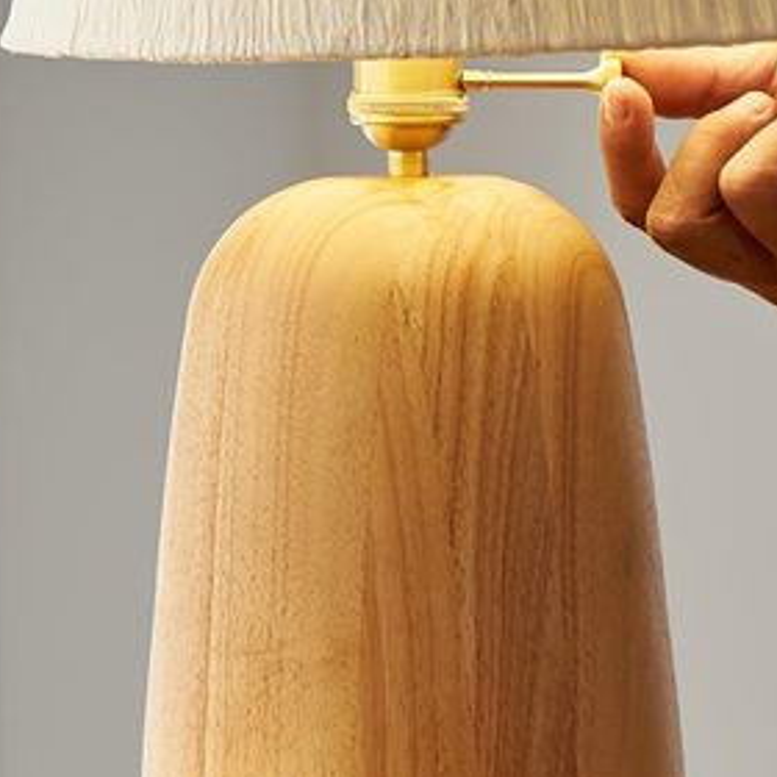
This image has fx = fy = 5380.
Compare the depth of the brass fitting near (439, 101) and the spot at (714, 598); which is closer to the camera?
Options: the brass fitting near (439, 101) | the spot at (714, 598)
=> the brass fitting near (439, 101)
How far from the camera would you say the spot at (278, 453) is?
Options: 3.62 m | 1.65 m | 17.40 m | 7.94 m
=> 1.65 m
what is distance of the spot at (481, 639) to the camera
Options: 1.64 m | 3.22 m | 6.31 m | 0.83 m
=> 1.64 m
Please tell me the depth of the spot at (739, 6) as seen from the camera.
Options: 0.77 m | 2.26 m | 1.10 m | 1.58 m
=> 1.58 m
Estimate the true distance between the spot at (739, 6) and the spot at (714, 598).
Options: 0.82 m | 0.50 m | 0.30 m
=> 0.82 m
